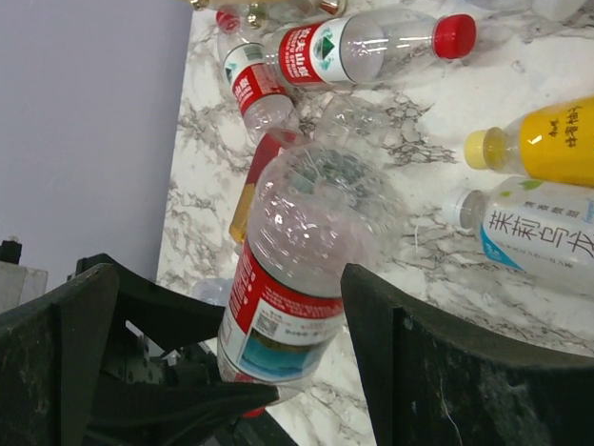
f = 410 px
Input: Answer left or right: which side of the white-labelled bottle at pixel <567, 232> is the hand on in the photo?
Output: left
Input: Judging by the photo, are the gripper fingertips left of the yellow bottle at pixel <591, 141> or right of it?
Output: left
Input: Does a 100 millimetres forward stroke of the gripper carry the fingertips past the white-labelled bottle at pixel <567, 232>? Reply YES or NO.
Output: YES
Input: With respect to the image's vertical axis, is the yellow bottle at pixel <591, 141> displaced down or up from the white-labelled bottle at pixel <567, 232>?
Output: up
